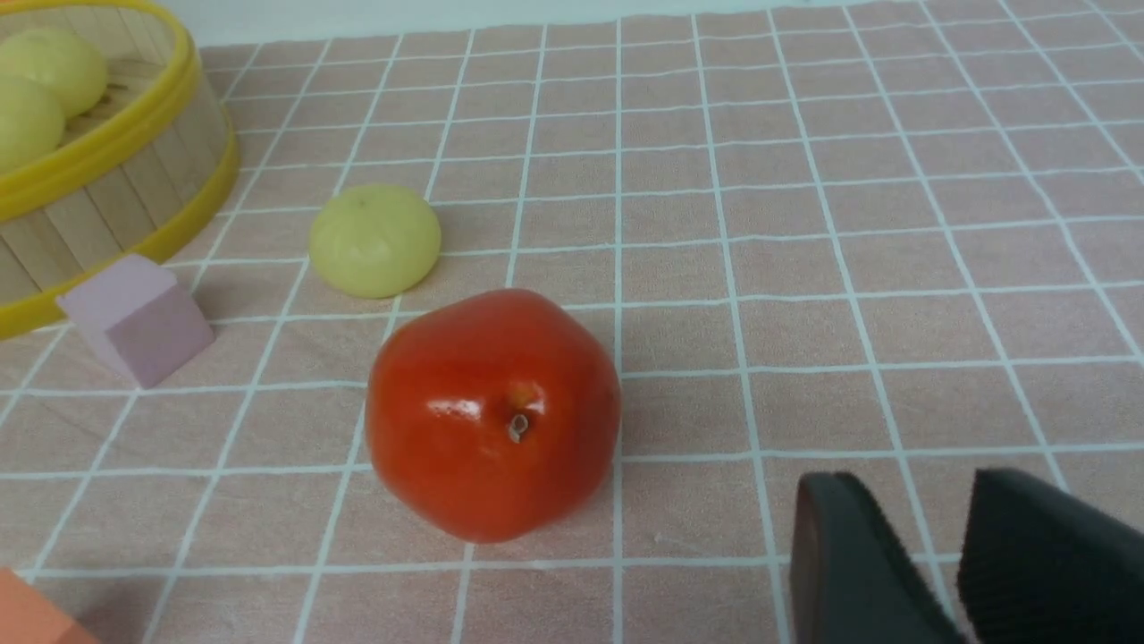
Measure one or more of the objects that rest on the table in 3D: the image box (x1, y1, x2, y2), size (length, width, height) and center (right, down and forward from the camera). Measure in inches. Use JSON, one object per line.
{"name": "red tomato", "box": [366, 289, 621, 543], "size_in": [2.6, 2.5, 2.9], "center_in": [-0.9, 1.5, 9.9]}

